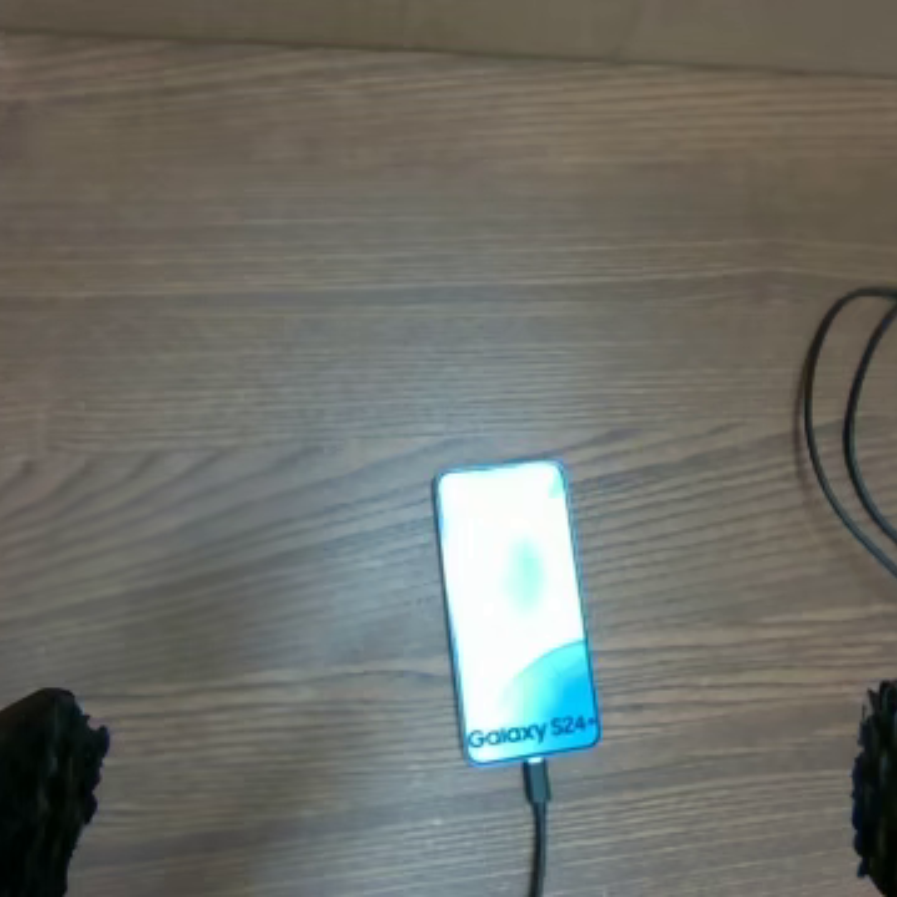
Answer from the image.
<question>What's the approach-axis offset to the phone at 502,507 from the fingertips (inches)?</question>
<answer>Roughly 12.7 inches.</answer>
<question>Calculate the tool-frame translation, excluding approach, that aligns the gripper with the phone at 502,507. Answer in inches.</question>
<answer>Right: 0.4 inches and down: 6.2 inches.</answer>
